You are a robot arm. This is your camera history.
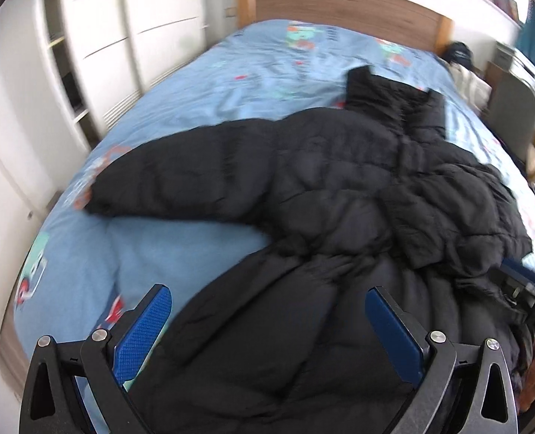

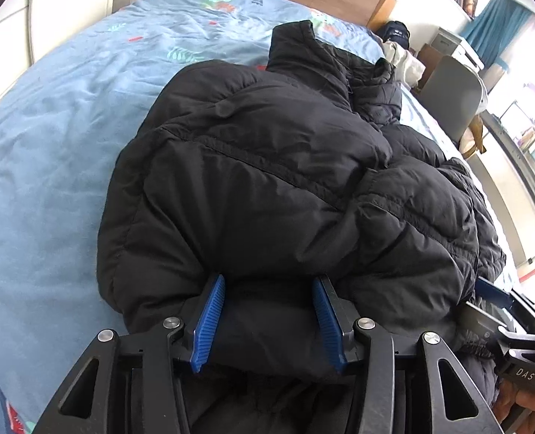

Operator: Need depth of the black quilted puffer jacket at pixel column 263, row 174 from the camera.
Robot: approximately 0.111 m
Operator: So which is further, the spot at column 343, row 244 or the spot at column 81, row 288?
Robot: the spot at column 81, row 288
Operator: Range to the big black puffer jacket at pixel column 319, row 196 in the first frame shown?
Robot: approximately 0.270 m
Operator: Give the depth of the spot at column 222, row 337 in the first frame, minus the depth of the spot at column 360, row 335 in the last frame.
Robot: 0.114 m
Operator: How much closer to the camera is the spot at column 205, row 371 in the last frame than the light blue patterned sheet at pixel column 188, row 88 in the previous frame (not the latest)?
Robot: 0.524 m
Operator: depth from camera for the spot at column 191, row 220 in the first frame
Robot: approximately 0.313 m
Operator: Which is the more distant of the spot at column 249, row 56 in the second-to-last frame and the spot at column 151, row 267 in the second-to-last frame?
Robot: the spot at column 249, row 56 in the second-to-last frame
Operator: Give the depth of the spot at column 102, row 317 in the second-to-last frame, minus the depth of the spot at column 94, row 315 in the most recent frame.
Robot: 0.119 m
